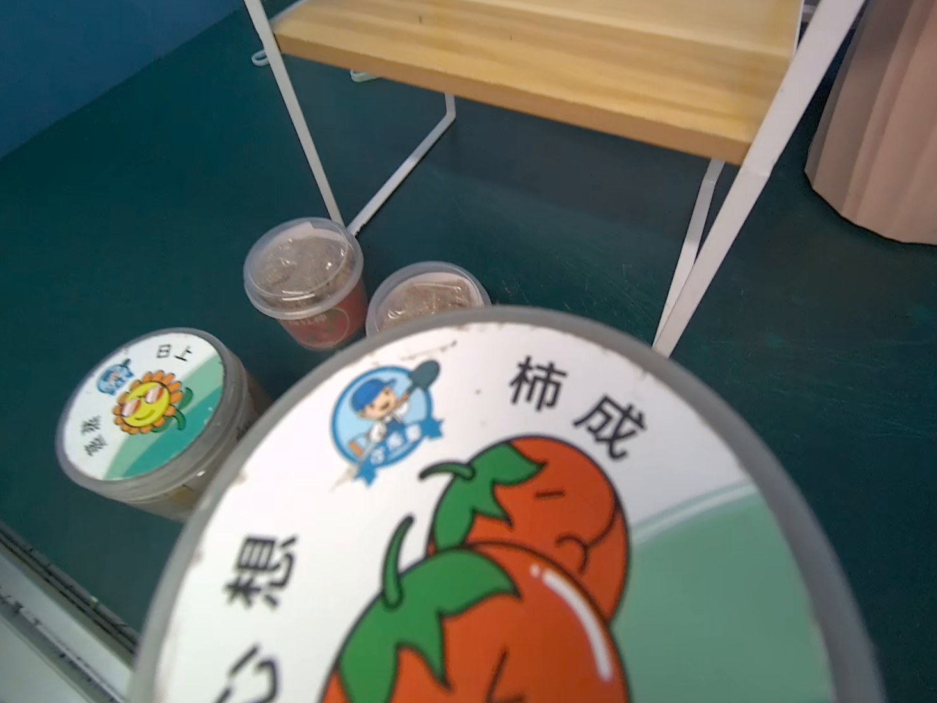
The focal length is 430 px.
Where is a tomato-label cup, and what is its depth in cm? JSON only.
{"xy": [306, 261], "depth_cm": 31.2}
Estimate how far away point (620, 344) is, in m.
0.078
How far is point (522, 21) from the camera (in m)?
0.283
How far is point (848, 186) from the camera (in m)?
0.363
